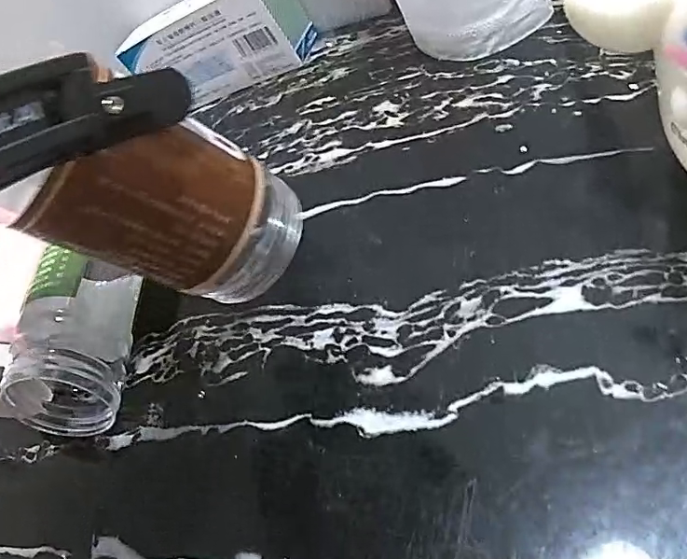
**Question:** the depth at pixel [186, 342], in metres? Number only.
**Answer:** 0.254

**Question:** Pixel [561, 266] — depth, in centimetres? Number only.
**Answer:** 18.3

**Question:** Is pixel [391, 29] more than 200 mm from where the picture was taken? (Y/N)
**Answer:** Y

